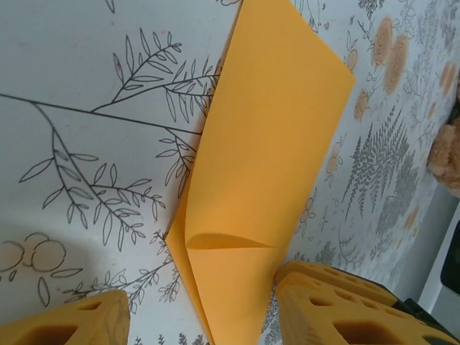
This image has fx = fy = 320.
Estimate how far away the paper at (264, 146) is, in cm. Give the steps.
Actual size ≈ 14.5 cm
Endpoints: (205, 331), (304, 22)
Apparent size = √((304 - 205)² + (331 - 22)²) = 324 px
Depth = focal length × actual size / apparent size = 320 × 14.5 / 324 = 14.3 cm
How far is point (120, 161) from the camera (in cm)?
9.0
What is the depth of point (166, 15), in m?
0.086
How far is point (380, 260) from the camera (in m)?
0.412
